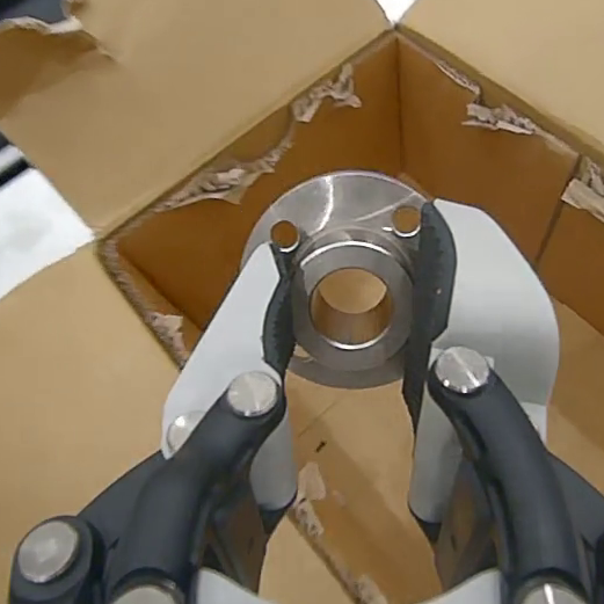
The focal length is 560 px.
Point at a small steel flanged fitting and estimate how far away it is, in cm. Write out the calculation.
Position in the image: (347, 232)
Endpoints: (317, 382), (340, 172)
Size in pixels = sqrt((340 - 317)**2 + (382 - 172)**2) = 211 px
Real size ~ 4.9 cm
Distance = focal length * real size / size in pixels = 560 * 4.9 / 211 = 13.0 cm
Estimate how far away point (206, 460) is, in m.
0.076
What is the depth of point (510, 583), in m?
0.061
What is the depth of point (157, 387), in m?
0.267
